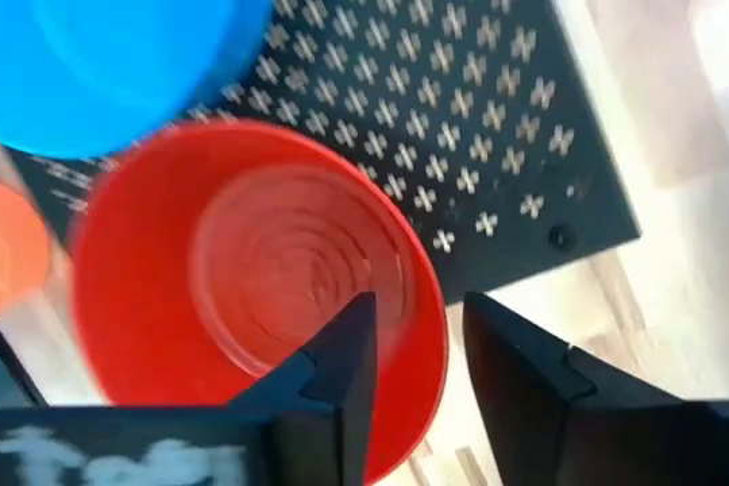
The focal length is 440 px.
the red mini bowl at [161, 357] horizontal offset from tool tip: 9 cm left
fingertips to the blue mini bowl at [85, 72]: 15 cm
jaw tips to the red mini bowl at [161, 357] forward along the gripper's pointing direction: 4 cm
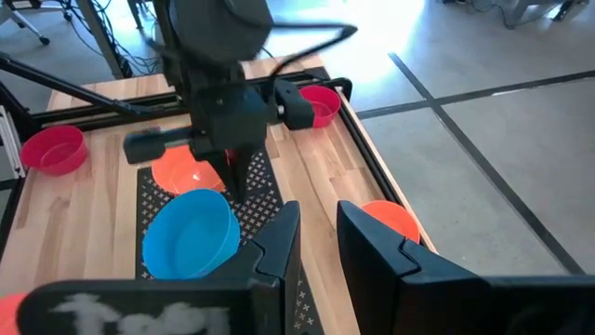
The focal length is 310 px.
the blue bowl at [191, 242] horizontal offset from tool tip: 15 cm left
jaw tips to the blue bowl forward along the gripper's pointing direction: 25 cm
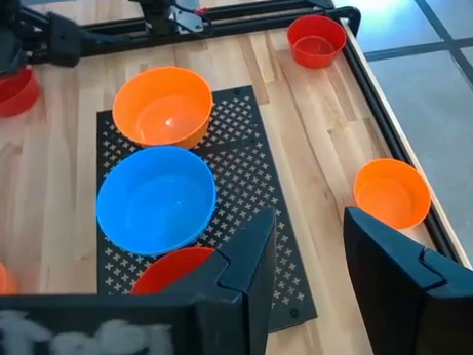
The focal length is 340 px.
the orange bowl at [162, 102] horizontal offset from tool tip: 18 cm left
jaw tips to the orange bowl at [162, 102] forward along the gripper's pointing direction: 36 cm
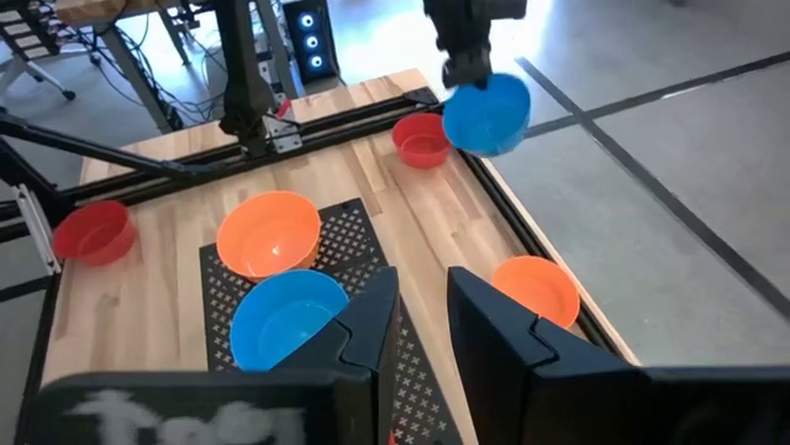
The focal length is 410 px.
the orange bowl at [269, 229] horizontal offset from tool tip: 17 cm left
jaw tips to the blue bowl at [289, 307] forward along the gripper's pointing direction: 27 cm
